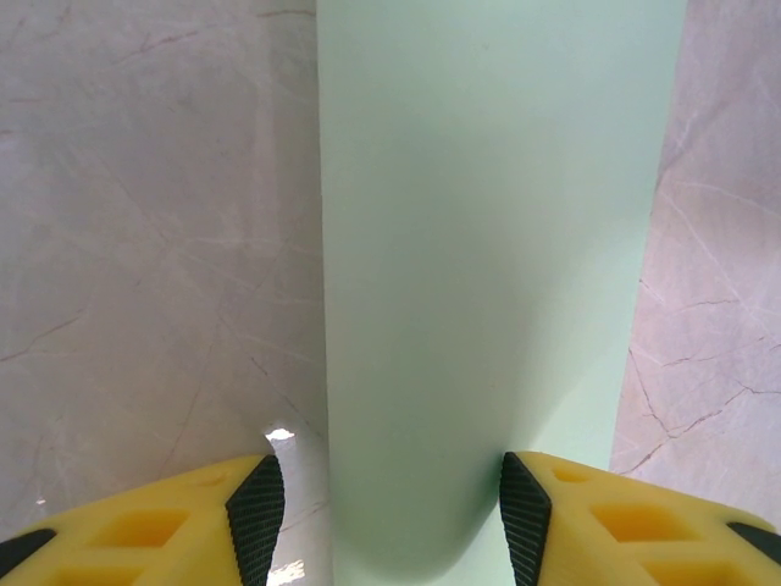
Q: What is the forward (approach-axis) distance from the jaw tips to the green paper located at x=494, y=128 in inches?
A: Approx. 0.9 in
Q: From the wrist camera's point of view, how high or low is the green paper relative to the gripper's aim in inches?
A: Up: 2.4 in
Q: Is the green paper positioned to the left or right of the gripper in this frame?
A: Right
